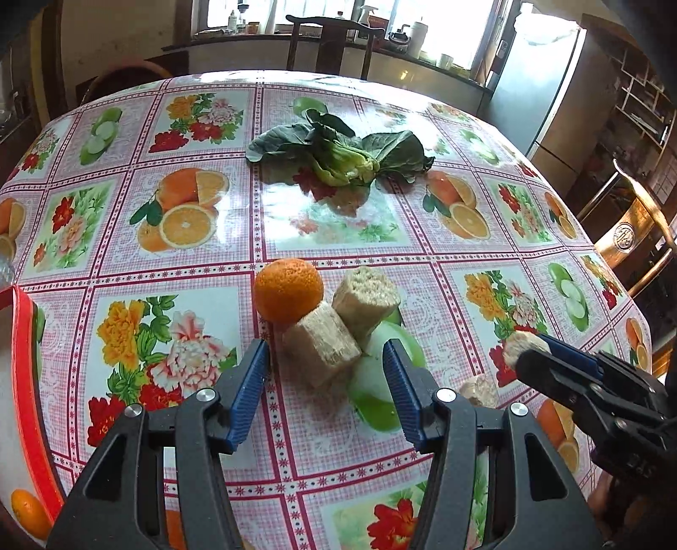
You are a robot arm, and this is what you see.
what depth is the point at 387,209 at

20.8 cm

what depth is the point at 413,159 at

23.2 cm

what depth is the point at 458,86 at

112.4 cm

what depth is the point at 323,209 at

19.5 cm

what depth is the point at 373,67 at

103.8 cm

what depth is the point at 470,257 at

19.7 cm

